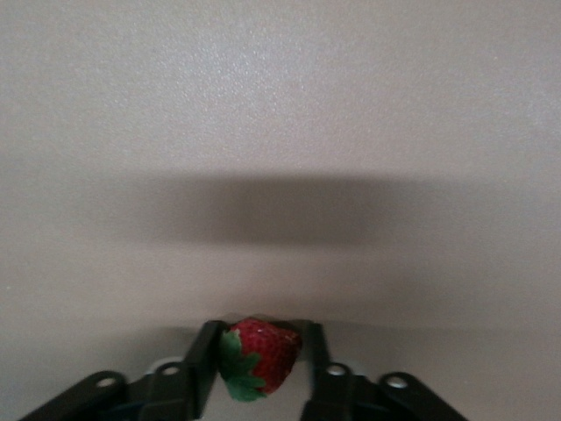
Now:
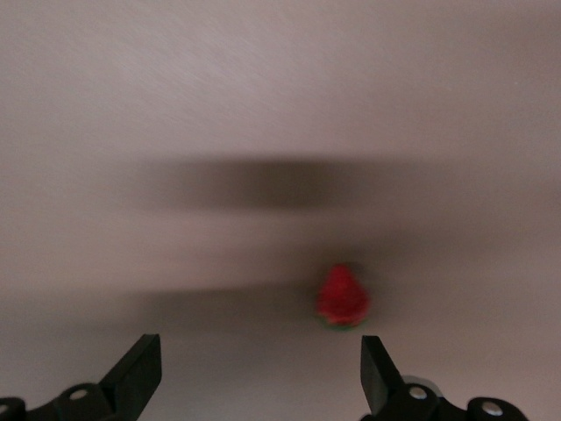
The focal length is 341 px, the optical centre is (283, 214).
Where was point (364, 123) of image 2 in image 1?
[365, 99]
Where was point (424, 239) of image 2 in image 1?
[447, 272]
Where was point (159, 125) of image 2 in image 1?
[77, 87]
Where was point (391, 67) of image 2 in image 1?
[407, 20]
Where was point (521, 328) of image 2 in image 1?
out of view
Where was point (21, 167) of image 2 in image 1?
out of view
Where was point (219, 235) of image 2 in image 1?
[156, 246]
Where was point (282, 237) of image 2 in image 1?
[244, 255]
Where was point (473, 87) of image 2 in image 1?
[528, 55]
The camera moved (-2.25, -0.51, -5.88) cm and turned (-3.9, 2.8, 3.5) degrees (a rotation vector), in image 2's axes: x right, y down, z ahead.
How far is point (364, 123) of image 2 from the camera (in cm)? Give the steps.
Match in image 1: (365, 99)
Lens distortion: small
Without the rotation = (365, 99) rotated by (3.9, -2.8, -3.5) degrees = (342, 69)
Disparity in y = 69 − 123 = -54 px
Pixels from centre = 69 − 214 = -145 px
Depth = (focal length × move down − pixels from centre × move ahead) ÷ disparity = (341 × (-0.51) − (-145) × (-5.88)) ÷ (-54) = (-173.91 − 852.6) ÷ (-54) = -1026.51 ÷ (-54) = 19.0 cm
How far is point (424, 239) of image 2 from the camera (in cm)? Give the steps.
Match in image 1: (447, 272)
Lens distortion: small
Without the rotation = (447, 272) rotated by (3.9, -2.8, -3.5) degrees = (428, 238)
Disparity in x = 428 − 424 = 4 px, too small to triangulate
Depth by eye ≈ 21.2 cm
